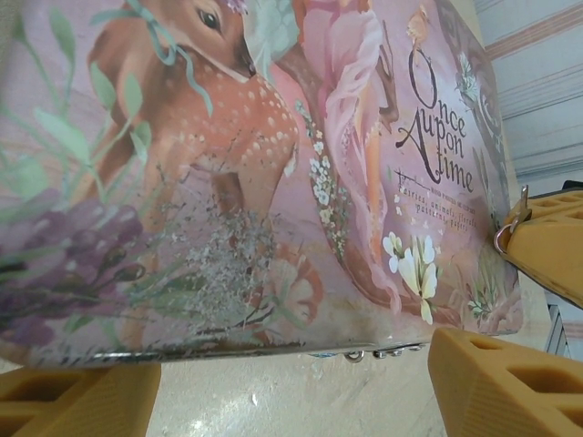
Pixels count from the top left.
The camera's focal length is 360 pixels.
- I need to know which of the point at (192, 65) and the point at (387, 194) is farther from the camera. Return JSON.
- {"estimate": "point at (387, 194)"}
- I need to know which of the point at (576, 226) and the point at (191, 130) is farther from the camera. Return JSON.
- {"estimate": "point at (576, 226)"}
- I need to know which of the point at (384, 80) and the point at (47, 326) is farther from the camera. Return JSON.
- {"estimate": "point at (384, 80)"}
- The point at (344, 376) is how far from the camera in inches? Return JSON.
- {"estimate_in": 8.4}
